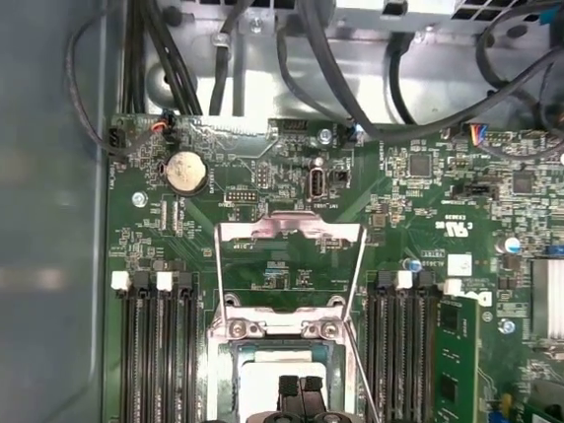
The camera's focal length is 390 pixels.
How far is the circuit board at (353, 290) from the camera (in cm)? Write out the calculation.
Real size ≈ 22.4 cm
Edge pixels: (105, 290), (531, 290)
Size in the image = 531 − 105 = 426 px
Distance = focal length × real size ÷ size in the image = 390 × 22.4 ÷ 426 = 20.5 cm
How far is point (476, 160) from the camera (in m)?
0.211
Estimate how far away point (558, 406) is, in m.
0.171
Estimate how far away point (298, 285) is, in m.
0.203
